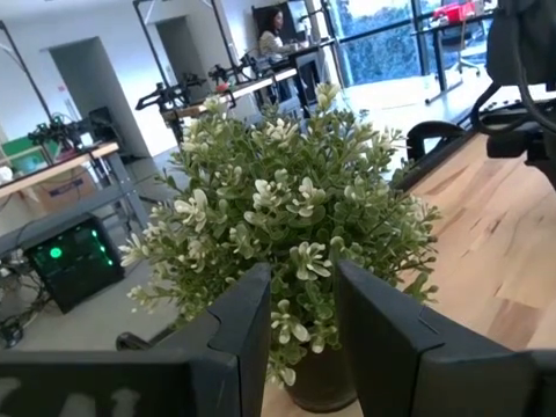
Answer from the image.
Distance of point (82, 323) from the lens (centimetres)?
219
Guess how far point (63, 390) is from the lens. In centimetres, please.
4
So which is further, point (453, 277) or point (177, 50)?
point (177, 50)
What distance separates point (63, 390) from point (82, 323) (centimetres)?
254
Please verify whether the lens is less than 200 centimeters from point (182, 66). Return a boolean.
false
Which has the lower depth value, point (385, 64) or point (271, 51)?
point (271, 51)
